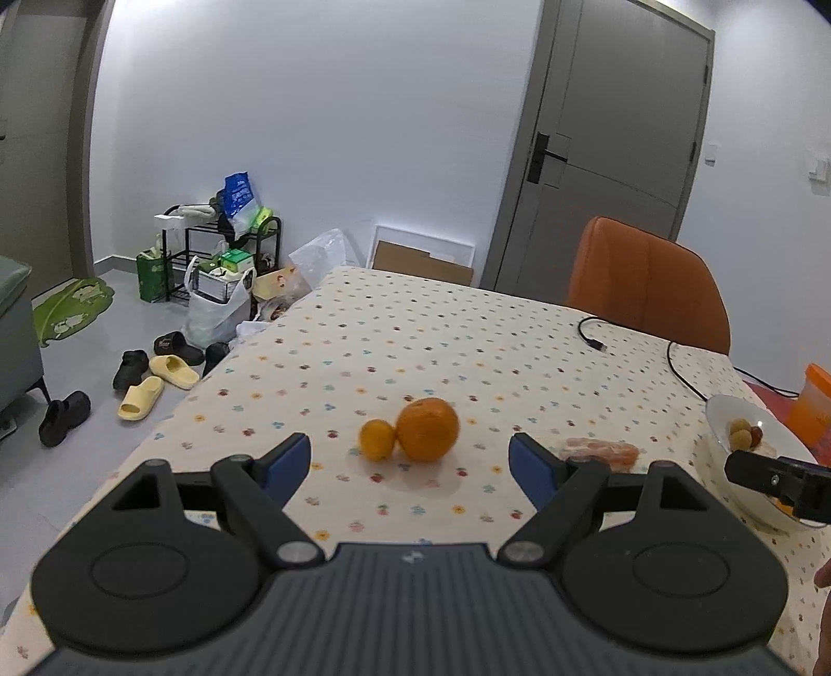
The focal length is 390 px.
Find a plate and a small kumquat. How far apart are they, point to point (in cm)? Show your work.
Plate: pixel (722, 443), depth ≈ 24.7 cm
Small kumquat: pixel (378, 440), depth ≈ 23.2 cm
Difference in the image plane ≈ 28.9 cm
Depth difference = 24.7 - 23.2 = 1.5 cm
Distance = √(difference in the image plane² + depth difference²) = √(28.9² + 1.5²) = 28.9 cm
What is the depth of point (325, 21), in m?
1.27
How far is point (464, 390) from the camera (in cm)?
32.9
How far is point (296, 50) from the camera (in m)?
1.35
